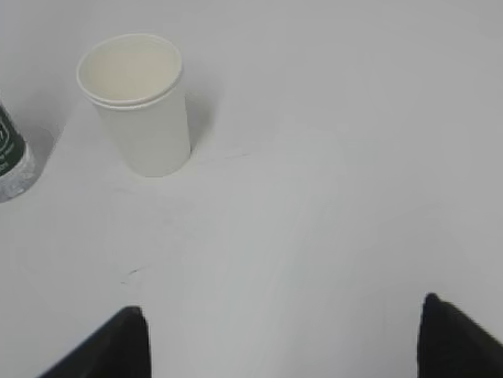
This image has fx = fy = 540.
How wide does the hand have to open to take the paper cup? Answer in a sentence.
=> It's about 0.062 metres across.
